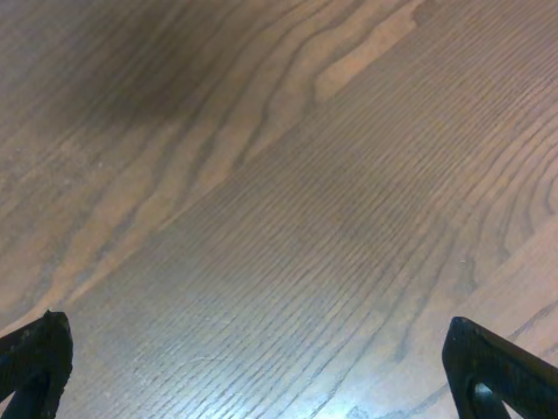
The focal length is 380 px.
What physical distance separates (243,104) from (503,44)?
21.4cm

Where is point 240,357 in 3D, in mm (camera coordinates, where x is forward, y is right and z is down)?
(256, -27, 101)

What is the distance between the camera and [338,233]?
0.897ft

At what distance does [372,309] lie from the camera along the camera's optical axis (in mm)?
273

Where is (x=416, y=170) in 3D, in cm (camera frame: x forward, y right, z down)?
(28.7, 10.2, -2.9)

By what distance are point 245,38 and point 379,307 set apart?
21.7cm

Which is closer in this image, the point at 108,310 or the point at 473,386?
the point at 473,386

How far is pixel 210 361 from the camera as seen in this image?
0.829ft

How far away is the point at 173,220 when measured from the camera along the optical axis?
0.839 ft

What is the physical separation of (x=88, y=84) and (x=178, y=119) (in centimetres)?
6.6

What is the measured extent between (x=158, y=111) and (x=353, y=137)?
0.142m

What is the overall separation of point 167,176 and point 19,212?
101 mm

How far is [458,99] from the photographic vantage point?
0.973 ft

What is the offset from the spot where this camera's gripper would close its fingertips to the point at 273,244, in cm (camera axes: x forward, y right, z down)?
(17.1, 0.2, -1.0)

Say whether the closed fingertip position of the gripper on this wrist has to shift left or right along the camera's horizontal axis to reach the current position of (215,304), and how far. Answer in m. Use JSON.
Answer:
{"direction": "left", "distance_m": 0.038}

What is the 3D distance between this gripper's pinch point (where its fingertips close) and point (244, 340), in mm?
172

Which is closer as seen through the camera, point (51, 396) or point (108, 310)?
point (51, 396)

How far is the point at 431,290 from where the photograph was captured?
282mm

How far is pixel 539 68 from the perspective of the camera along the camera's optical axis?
310 millimetres

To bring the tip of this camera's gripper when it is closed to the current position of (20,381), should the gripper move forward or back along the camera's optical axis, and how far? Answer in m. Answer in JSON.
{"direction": "back", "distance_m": 0.022}

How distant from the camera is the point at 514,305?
0.292 meters

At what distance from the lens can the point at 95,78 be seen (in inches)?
10.00

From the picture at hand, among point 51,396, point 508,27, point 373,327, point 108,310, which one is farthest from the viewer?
point 508,27

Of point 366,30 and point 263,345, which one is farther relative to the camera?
point 366,30

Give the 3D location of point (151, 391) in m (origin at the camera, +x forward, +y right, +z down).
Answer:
(0.245, -0.085, 0.121)

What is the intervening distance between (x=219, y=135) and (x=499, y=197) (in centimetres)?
21.7

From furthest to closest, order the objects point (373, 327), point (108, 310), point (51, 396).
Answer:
point (373, 327) → point (108, 310) → point (51, 396)
